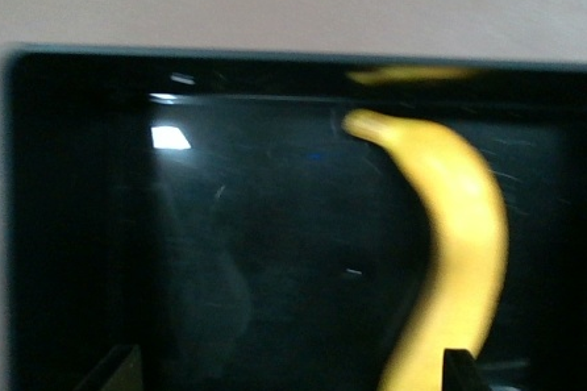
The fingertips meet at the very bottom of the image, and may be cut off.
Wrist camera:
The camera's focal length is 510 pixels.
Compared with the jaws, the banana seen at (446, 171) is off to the right.
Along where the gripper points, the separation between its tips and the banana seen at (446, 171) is 11.4 centimeters.
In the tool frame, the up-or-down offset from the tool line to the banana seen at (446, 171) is 5.9 centimeters up.
